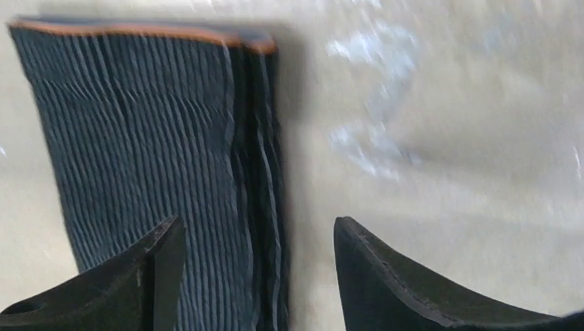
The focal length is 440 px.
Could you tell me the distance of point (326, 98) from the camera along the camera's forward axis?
180 millimetres

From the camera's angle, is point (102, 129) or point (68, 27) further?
point (102, 129)

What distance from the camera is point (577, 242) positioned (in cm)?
16.0

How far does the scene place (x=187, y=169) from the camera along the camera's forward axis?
21.7 centimetres

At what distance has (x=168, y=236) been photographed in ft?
0.389

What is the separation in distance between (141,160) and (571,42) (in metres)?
0.191

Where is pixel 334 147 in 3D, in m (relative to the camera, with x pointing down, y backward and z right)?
(-0.007, -0.187, 0.018)

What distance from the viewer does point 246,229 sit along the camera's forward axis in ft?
0.648

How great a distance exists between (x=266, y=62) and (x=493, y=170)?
0.093 metres

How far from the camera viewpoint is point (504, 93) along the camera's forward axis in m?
0.152

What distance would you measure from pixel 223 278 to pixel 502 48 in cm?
17.4

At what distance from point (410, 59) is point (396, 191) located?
0.053 meters

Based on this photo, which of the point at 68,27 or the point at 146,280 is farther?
the point at 68,27

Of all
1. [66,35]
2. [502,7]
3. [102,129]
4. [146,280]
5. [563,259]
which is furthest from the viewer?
[102,129]

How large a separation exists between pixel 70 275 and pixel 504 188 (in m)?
0.307

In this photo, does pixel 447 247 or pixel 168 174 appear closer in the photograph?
pixel 447 247

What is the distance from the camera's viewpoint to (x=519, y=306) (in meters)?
0.179

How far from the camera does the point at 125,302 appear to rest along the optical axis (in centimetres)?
8.2

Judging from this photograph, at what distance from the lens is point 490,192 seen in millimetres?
167

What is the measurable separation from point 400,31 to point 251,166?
79 mm

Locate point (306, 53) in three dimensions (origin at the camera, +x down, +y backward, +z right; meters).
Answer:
(-0.044, -0.176, 0.005)

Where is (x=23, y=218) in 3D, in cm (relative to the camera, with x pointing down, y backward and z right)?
(4.1, -32.4, -20.9)

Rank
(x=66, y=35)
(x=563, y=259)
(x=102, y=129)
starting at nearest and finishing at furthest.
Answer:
(x=563, y=259) < (x=66, y=35) < (x=102, y=129)
